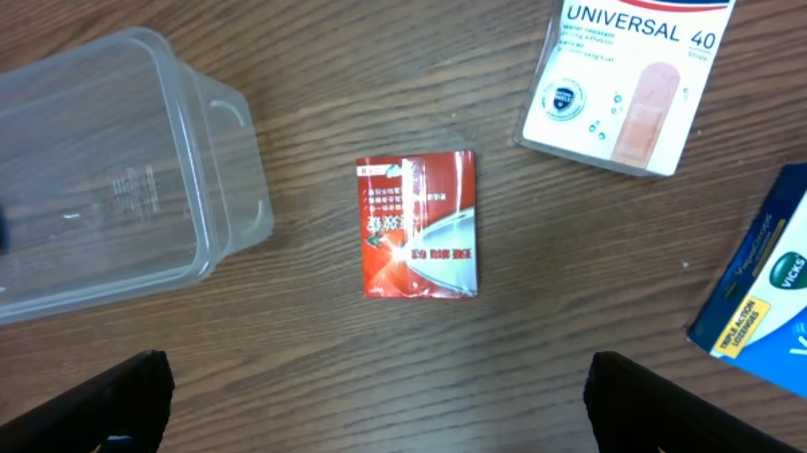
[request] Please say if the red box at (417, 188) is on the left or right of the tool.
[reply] From the hand's current position, the red box at (417, 188) is to the right.
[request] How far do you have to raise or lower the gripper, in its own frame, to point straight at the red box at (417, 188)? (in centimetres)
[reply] The up/down offset of the red box at (417, 188) from the tool axis, in the gripper's frame, is 2.1 centimetres down.
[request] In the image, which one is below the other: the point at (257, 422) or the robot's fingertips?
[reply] The point at (257, 422) appears below the robot's fingertips in the image.
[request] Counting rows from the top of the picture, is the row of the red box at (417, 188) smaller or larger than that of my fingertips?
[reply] The row number is smaller for the red box at (417, 188).
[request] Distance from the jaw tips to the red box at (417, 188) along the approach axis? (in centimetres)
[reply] In the gripper's forward direction, the gap from the tips to the red box at (417, 188) measures 17.0 centimetres.
